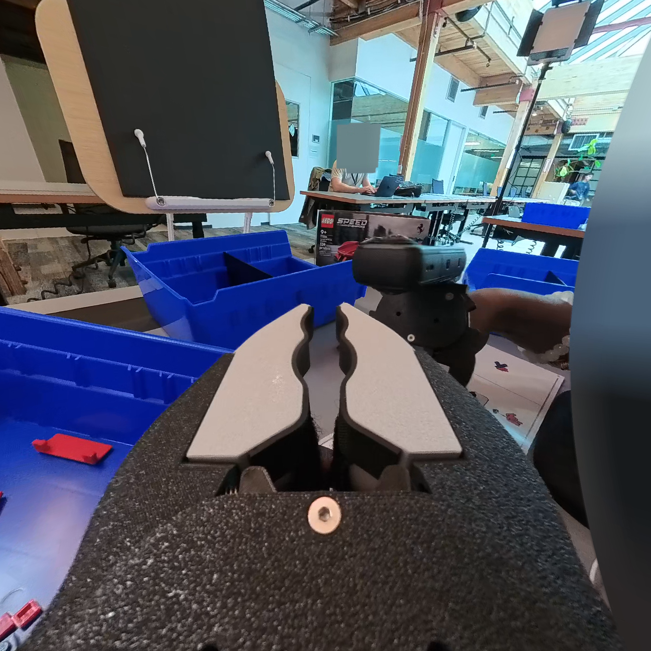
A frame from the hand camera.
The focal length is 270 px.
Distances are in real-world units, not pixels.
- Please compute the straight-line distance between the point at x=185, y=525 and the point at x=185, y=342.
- around 15 centimeters
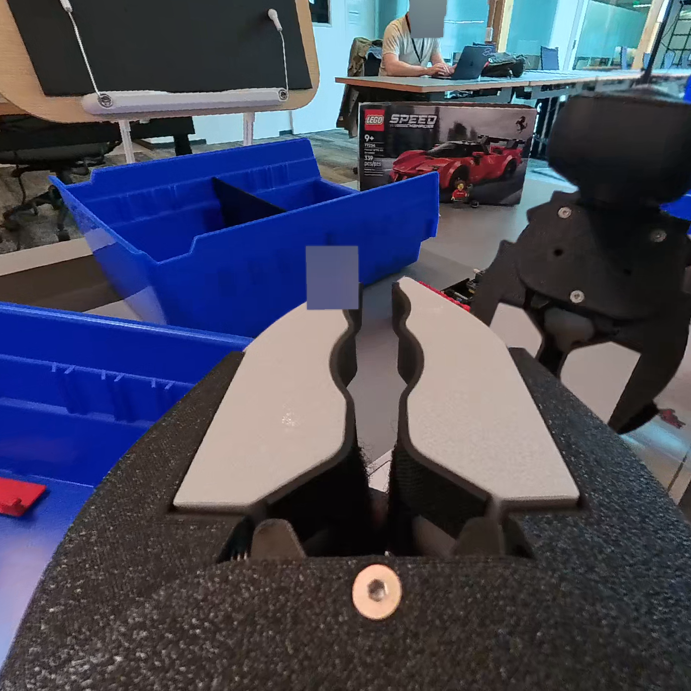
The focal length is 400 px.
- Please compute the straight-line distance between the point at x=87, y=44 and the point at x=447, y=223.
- around 44 centimeters
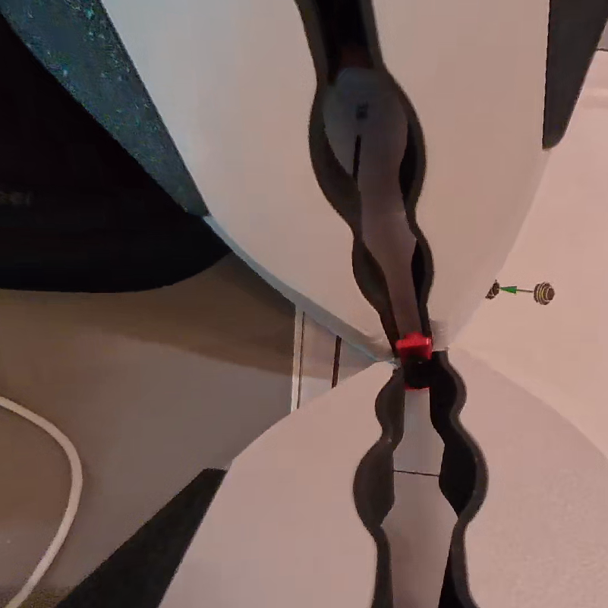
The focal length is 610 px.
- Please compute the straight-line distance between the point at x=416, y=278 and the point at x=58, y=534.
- around 10 centimeters
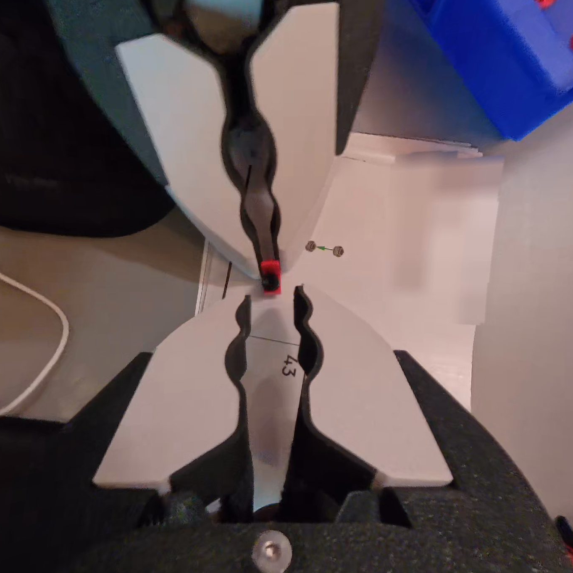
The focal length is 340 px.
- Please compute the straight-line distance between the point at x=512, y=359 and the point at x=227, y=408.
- around 15 centimeters
